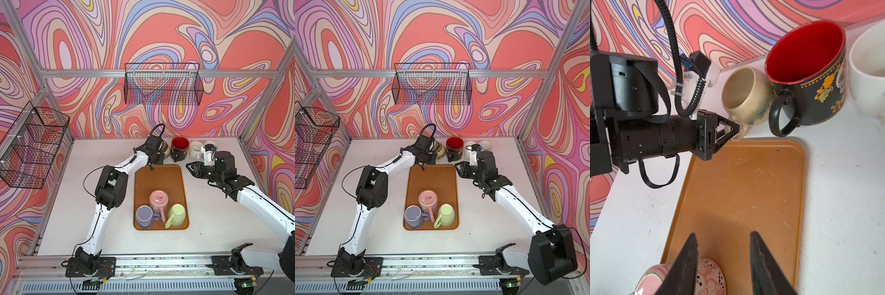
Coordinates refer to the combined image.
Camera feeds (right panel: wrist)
I'm teleoperating. How do I nudge the gripper in its own frame to get to the black mug seen at (815, 84)?
=> right 12.6 centimetres; up 5.9 centimetres; forward 16.2 centimetres
left or right for the brown tray seen at (739, 191)
=> right
Given the gripper's current pointing direction, how far ahead of the fingertips is the brown tray seen at (739, 191)?
=> 19.1 centimetres
